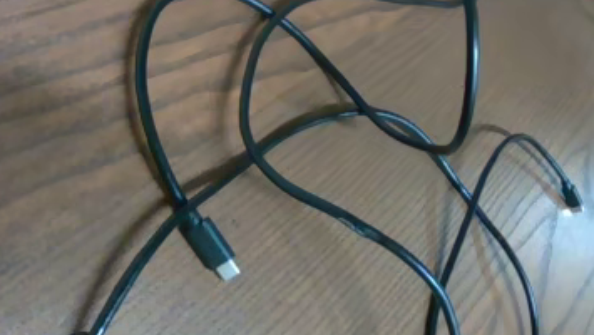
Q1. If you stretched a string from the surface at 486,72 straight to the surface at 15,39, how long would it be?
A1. about 11 inches

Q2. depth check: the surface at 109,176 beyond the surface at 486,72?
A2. nope

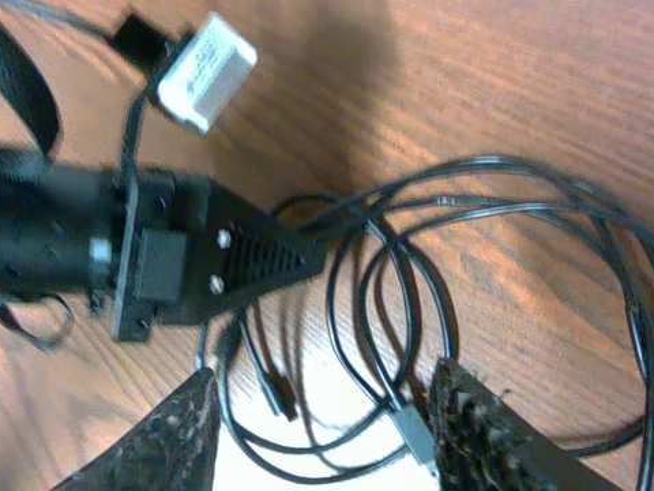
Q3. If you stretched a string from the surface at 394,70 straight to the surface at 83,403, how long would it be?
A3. about 12 inches

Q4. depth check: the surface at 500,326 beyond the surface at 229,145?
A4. nope

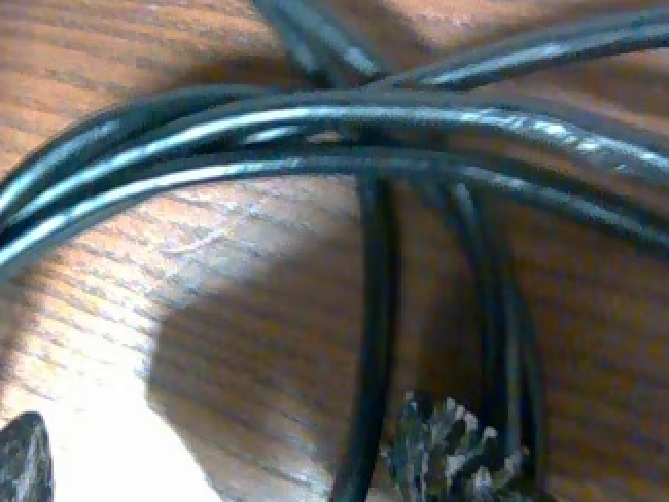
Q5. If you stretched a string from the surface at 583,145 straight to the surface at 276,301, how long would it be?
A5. about 2 inches

